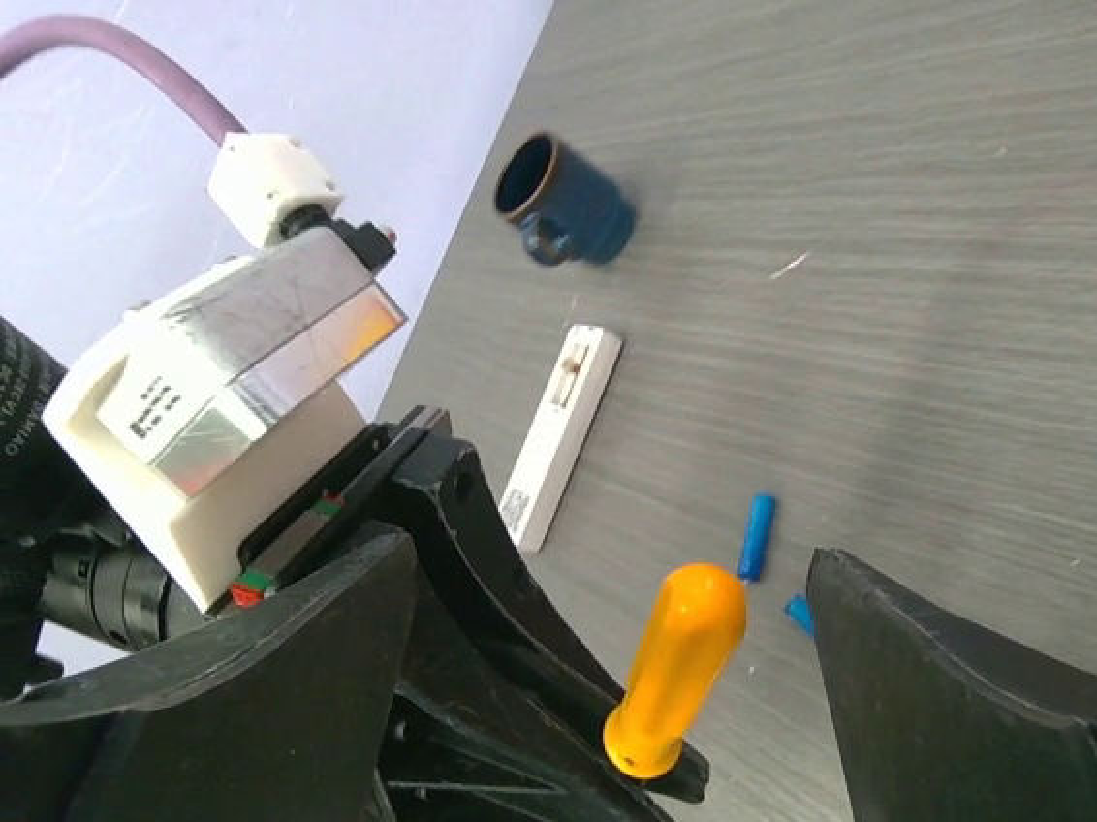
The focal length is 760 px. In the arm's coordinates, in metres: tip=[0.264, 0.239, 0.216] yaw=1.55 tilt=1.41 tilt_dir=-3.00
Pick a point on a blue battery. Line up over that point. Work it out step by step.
Blue battery: at (756, 543)
Where the gripper would land: (995, 695)
Offset right in the image ≈ -0.091 m
Offset up in the image ≈ 0.081 m
Image right, in the arm's axes = (cos(yaw), sin(yaw)) = (cos(1.55), sin(1.55)) = (0.021, 1.000)
Image up, in the arm's axes = (-sin(yaw), cos(yaw)) = (-1.000, 0.021)
Move = offset right × image right + offset up × image up = -0.091 × (0.021, 1.000) + 0.081 × (-1.000, 0.021) = (-0.083, -0.089) m
New position = tip + move = (0.264, 0.239) + (-0.083, -0.089) = (0.181, 0.150) m
Length of the move = √((-0.083)² + (-0.089)²) = 0.122 m
Lined up to begin with (within 0.02 m)? 0.122 ≥ 0.02, so no
